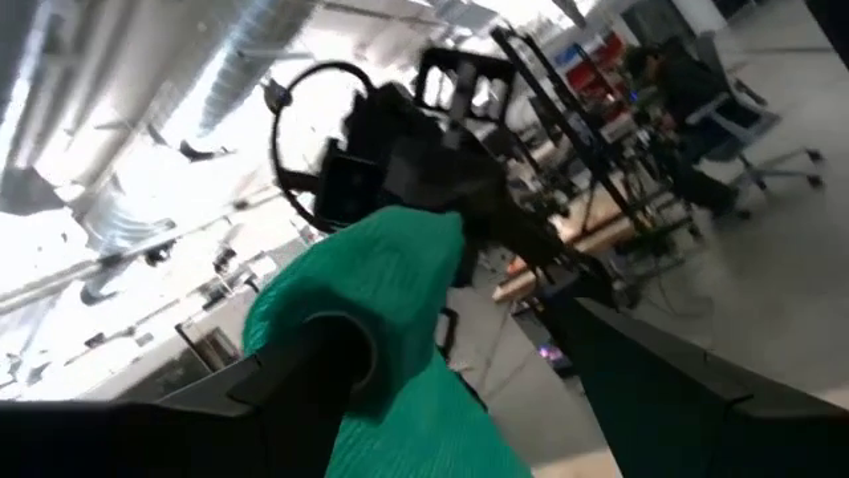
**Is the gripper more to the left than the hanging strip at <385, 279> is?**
no

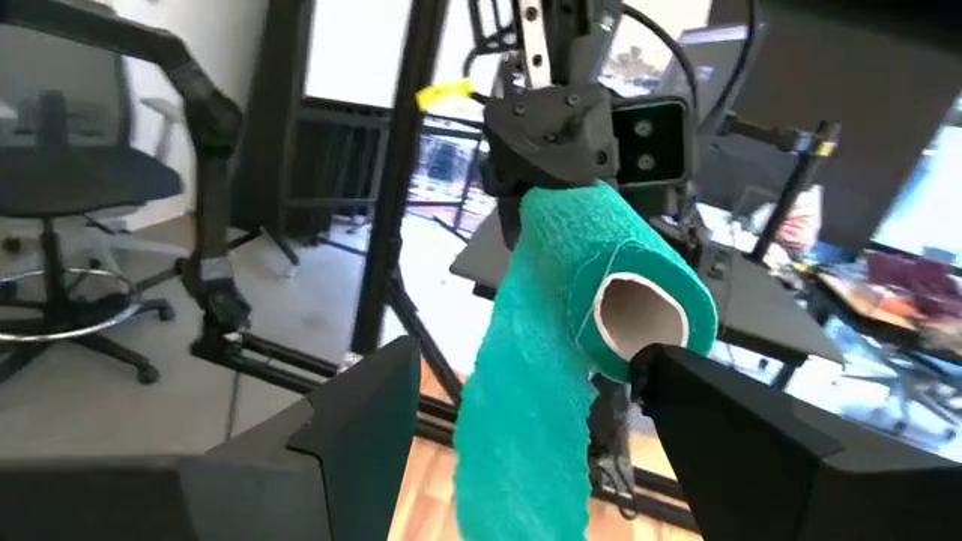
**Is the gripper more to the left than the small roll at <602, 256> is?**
yes

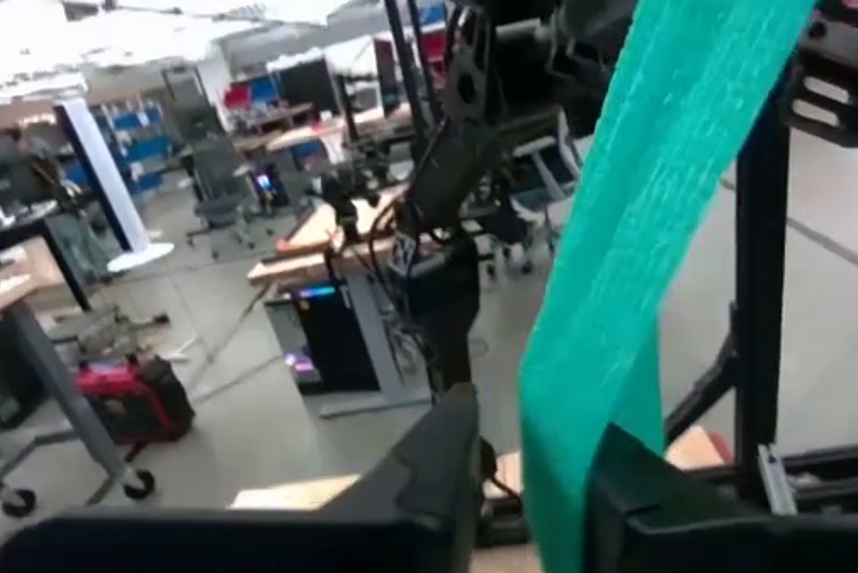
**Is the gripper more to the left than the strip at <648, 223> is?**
yes

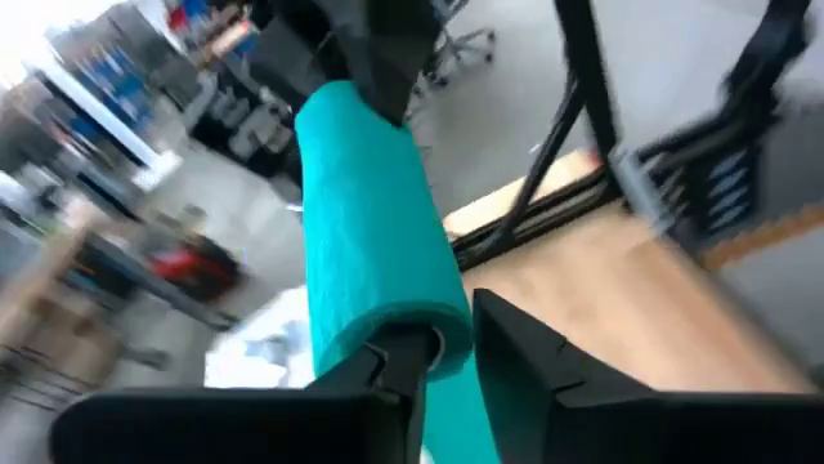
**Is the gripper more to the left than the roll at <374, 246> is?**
no

